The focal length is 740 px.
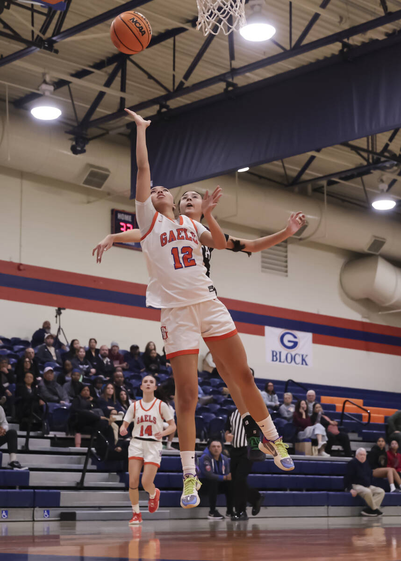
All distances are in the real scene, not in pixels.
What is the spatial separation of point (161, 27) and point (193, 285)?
34.7 ft

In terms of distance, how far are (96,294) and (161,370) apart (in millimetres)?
2994

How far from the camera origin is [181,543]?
578cm

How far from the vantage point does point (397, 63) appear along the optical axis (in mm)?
12055

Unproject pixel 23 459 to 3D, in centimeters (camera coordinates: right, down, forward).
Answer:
(-304, 308, 1277)

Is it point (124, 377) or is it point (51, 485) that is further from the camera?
point (124, 377)

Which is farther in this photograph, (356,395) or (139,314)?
(356,395)

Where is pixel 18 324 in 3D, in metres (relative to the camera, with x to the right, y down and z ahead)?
(-4.34, 1.05, 17.70)

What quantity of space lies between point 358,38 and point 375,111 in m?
4.11

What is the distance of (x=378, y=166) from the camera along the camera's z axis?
19.5m

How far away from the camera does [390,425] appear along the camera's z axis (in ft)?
61.5

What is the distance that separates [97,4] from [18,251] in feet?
21.2

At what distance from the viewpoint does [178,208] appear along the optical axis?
628 centimetres

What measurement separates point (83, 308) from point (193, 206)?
13.3 m

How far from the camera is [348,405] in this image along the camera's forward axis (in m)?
22.8

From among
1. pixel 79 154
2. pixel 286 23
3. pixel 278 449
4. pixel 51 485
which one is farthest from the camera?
pixel 79 154

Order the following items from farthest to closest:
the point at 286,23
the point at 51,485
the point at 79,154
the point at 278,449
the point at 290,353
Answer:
the point at 290,353 → the point at 79,154 → the point at 286,23 → the point at 51,485 → the point at 278,449

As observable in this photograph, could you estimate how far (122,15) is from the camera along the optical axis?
698 centimetres

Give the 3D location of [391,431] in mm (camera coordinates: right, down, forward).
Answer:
(4812, 3799, 18703)

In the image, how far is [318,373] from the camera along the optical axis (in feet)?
78.1

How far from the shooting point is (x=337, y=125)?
12391 millimetres

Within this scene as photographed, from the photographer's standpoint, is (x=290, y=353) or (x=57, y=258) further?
(x=290, y=353)

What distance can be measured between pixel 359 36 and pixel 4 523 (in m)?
11.5
